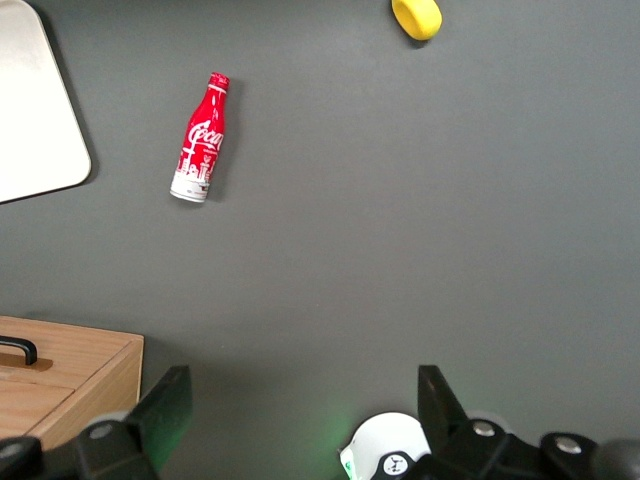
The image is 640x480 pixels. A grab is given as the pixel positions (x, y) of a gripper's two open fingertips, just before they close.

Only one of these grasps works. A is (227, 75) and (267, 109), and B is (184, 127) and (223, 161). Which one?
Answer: B

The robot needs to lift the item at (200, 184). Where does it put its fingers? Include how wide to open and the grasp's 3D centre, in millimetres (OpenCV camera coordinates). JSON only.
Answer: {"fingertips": [[183, 131], [228, 146]], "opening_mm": 71, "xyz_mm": [-181, -156, 587]}

